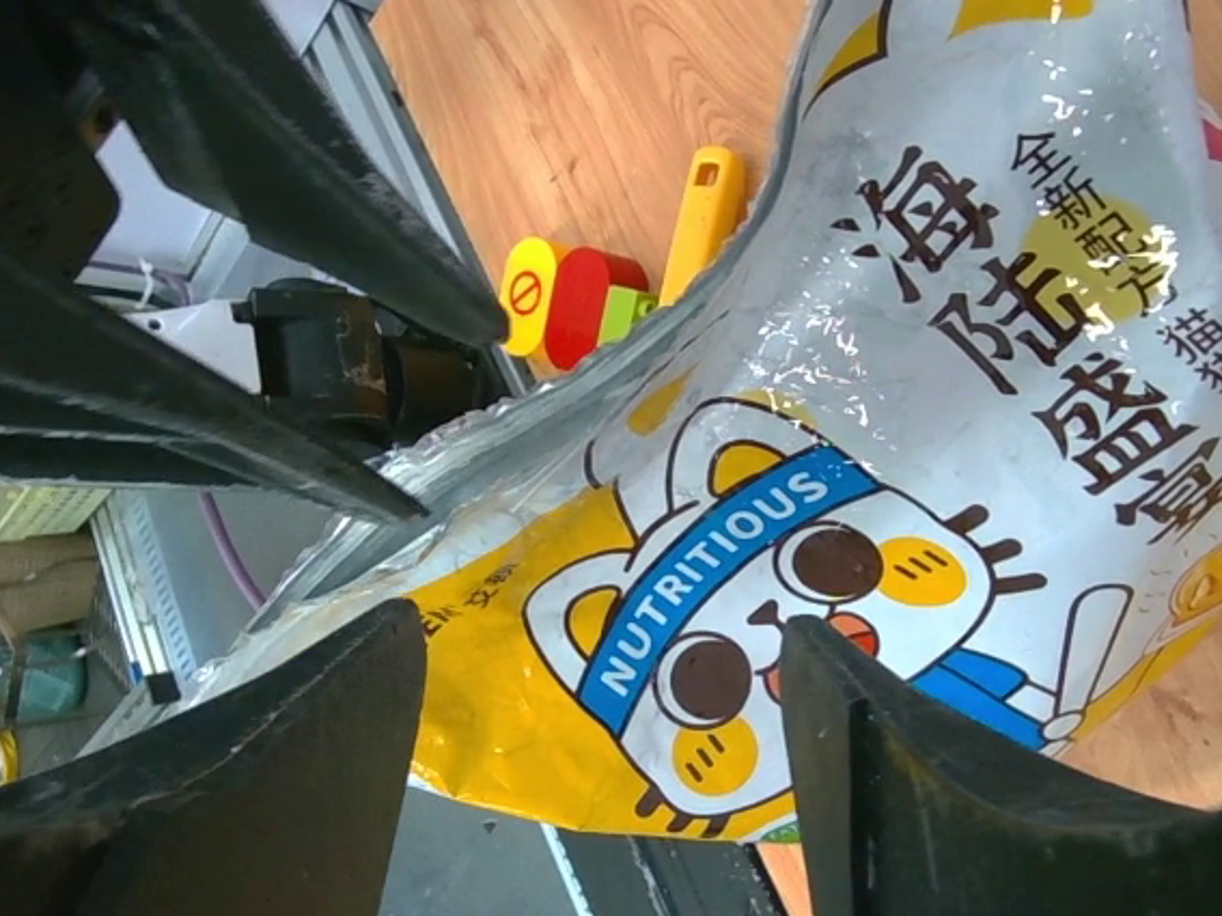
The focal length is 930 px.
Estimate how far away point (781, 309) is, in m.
0.191
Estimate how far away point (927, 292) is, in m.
0.181
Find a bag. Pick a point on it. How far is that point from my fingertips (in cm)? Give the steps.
Where the fingertips would meet: at (597, 625), depth ≈ 14.9 cm
Bag: at (977, 432), depth ≈ 19.4 cm
Ahead = object depth - fingertip depth = 19.4 - 14.9 = 4.5 cm
Right of the fingertips ≈ 7.8 cm
Down from the fingertips ≈ -3.5 cm
Straight-line distance = √(ahead² + right² + down²) = √(4.5² + 7.8² + (-3.5)²) = 9.7 cm
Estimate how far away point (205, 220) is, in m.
0.767
